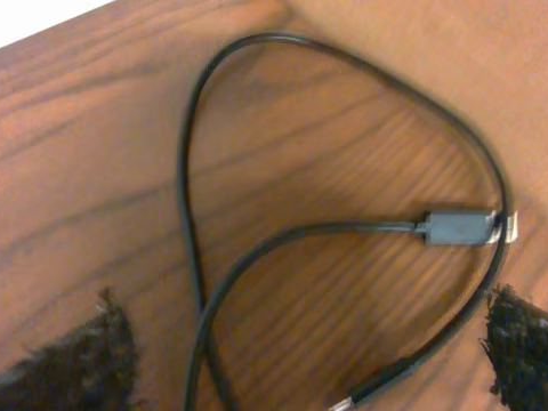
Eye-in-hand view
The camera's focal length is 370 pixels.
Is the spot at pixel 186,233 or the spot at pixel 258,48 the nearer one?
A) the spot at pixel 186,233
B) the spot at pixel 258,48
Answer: A) the spot at pixel 186,233
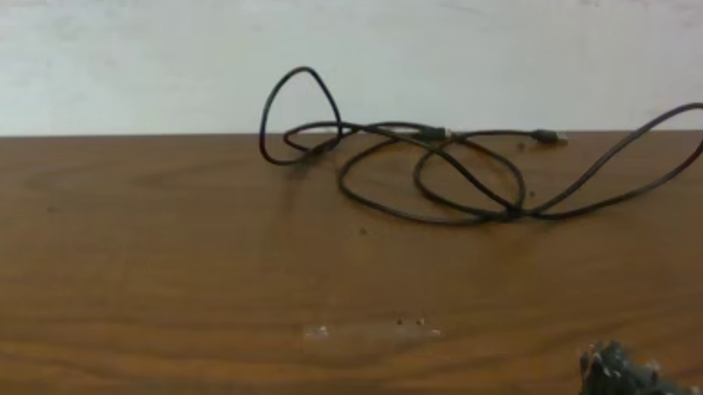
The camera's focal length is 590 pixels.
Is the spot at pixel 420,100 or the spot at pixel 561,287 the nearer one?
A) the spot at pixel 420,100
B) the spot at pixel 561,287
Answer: B) the spot at pixel 561,287
